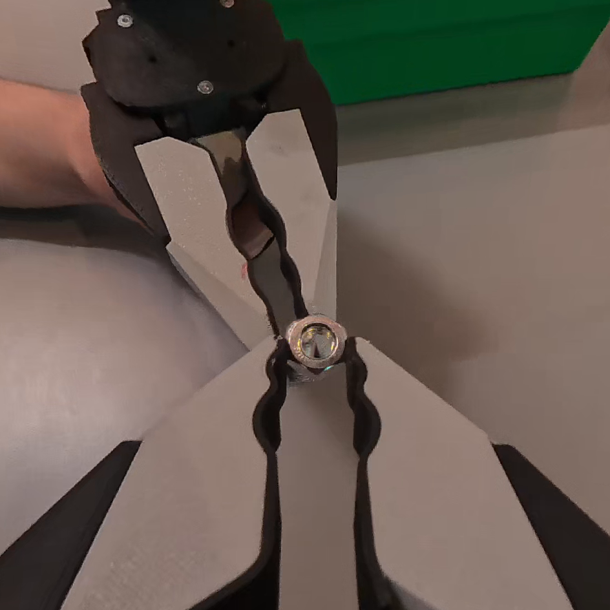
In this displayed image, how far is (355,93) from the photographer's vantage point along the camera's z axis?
0.385 m

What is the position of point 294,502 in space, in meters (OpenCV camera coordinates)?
(-0.005, 0.104, 0.259)

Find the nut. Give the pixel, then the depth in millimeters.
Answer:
[316,343], 151 millimeters

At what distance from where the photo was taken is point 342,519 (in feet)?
0.835

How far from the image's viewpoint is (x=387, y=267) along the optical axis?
33.0cm

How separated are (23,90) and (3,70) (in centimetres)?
13.2

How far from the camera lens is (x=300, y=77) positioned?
0.223 metres

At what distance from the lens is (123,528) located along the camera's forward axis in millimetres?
74

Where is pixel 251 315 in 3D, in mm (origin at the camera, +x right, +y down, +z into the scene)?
(-18, 5, 184)

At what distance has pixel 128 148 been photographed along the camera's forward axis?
8.08 inches

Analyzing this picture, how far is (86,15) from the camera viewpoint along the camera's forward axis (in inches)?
17.32

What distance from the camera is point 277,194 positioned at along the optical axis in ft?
0.663
